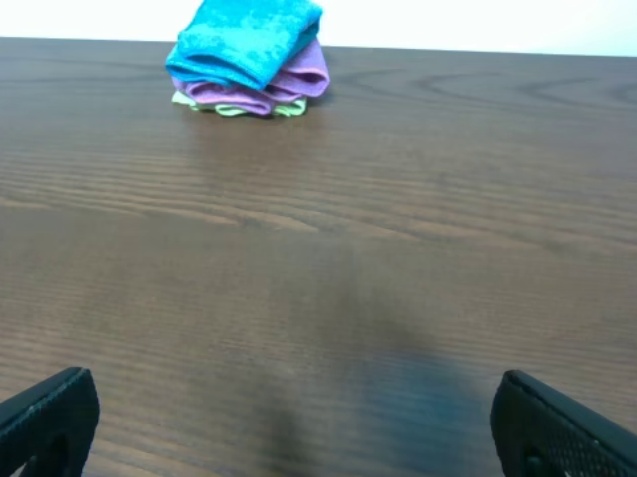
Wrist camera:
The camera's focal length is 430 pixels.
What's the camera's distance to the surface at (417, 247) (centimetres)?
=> I'd say 31.3 centimetres.
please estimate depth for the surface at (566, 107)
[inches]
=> 17.9 inches from the camera.
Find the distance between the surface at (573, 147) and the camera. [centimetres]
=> It's about 40.5 centimetres away.
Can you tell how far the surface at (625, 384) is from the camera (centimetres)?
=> It's roughly 24.3 centimetres from the lens.
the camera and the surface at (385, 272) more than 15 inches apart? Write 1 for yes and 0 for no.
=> 0
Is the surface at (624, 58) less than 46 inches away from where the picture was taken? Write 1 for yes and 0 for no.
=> 1
